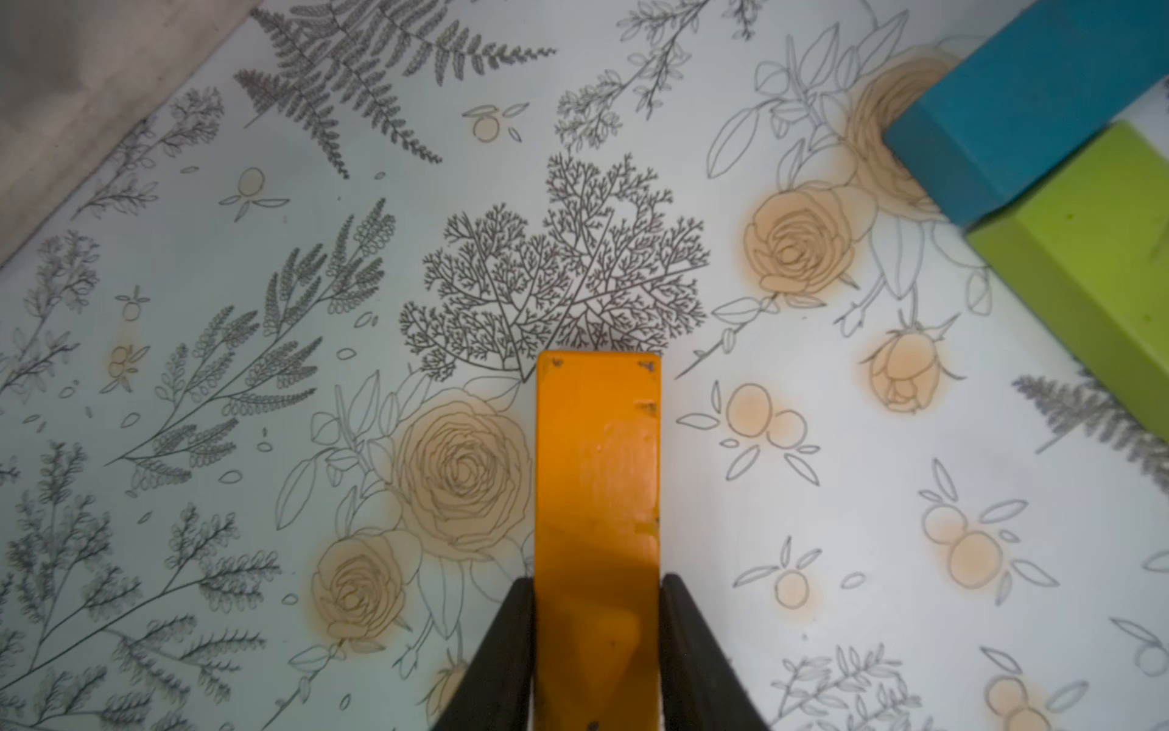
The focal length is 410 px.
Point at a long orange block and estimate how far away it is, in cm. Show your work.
Position in the image: (599, 473)
Edge pixels: (535, 540), (659, 541)
Span in the image = √((659 − 535)² + (541 − 540)²) = 124 px
True span ≈ 2.7 cm
Depth = focal length × true span ÷ span in the image = 410 × 2.7 ÷ 124 = 8.9 cm
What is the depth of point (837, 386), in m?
0.103
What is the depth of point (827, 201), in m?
0.106
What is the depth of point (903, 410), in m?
0.102
